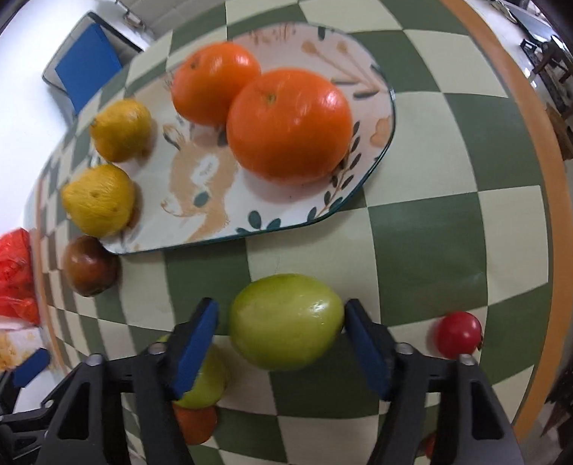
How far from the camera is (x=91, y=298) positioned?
212mm

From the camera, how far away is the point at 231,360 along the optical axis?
153 millimetres

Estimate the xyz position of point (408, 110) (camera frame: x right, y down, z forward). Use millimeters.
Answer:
(82, -82, 123)

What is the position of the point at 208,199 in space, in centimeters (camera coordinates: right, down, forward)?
(-5.2, -2.2, 15.0)

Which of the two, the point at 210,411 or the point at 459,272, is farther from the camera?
the point at 210,411

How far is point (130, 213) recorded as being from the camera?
15.6cm

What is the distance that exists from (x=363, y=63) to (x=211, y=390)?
0.739 feet

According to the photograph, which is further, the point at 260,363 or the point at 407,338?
the point at 407,338

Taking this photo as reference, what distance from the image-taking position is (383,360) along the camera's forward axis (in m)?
0.068

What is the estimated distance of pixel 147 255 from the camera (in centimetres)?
17.8

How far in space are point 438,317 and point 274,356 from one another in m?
0.103

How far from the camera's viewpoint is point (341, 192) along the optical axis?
0.110m

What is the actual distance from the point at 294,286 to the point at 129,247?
135 mm

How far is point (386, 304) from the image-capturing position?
0.126m

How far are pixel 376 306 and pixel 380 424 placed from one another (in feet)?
0.332

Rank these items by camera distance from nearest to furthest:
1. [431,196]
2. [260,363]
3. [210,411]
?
[260,363]
[431,196]
[210,411]

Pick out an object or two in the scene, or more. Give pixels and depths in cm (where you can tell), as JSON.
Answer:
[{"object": "green fruit", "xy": [285, 321], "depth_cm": 9.6}, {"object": "blue chair", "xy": [87, 66]}, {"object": "oval patterned plate", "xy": [289, 208], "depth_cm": 12.2}, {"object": "red cherry tomato", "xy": [459, 335], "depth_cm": 9.4}]

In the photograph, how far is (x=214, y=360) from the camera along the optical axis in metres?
0.133
